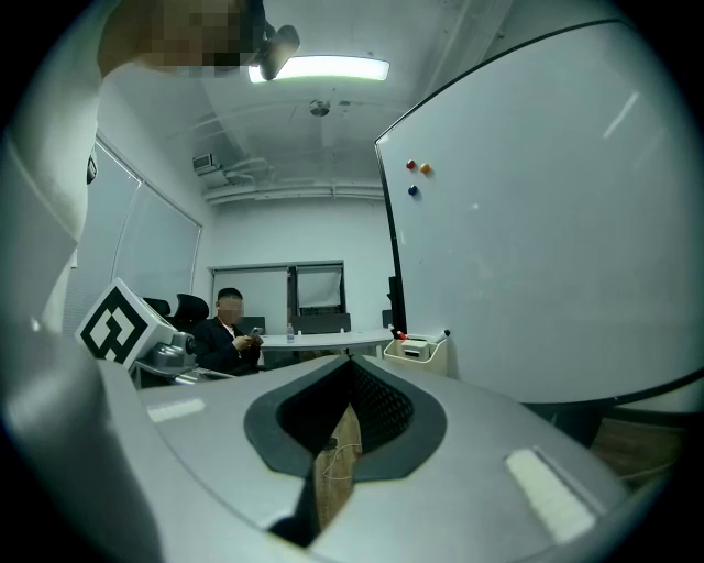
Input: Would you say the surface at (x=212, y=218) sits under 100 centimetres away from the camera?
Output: No
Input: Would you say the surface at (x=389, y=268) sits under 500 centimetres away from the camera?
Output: Yes
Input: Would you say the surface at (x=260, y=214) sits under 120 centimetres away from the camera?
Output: No
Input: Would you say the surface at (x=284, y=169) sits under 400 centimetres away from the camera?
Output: Yes
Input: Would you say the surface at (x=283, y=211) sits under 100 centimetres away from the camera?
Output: No
